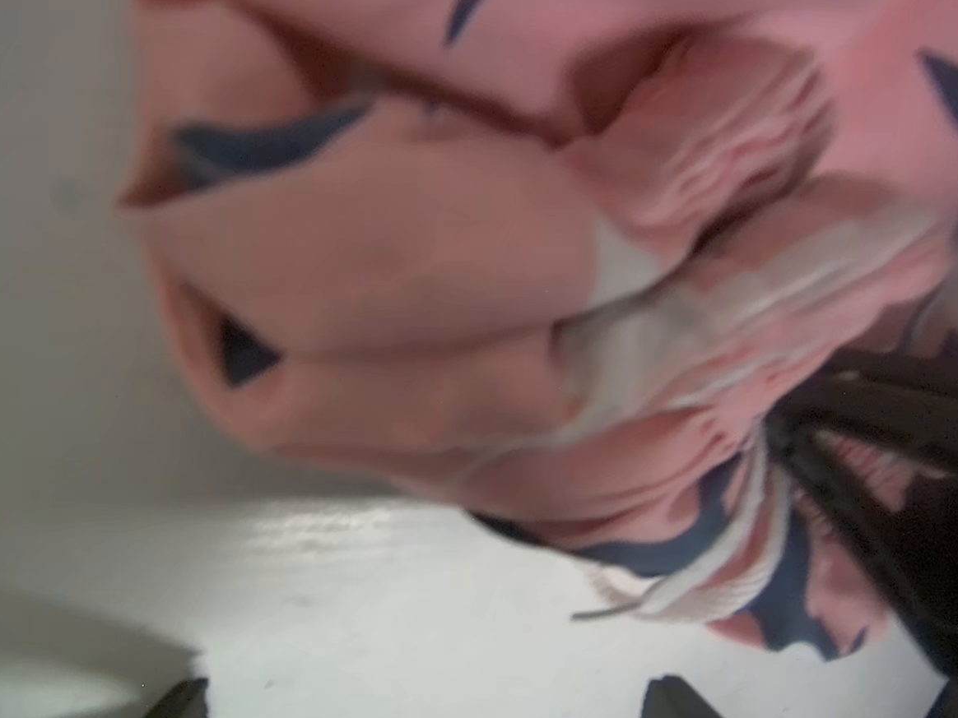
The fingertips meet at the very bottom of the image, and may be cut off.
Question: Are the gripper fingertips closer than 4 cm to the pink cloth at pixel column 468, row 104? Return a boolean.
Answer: false

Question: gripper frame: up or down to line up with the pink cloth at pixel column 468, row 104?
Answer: up

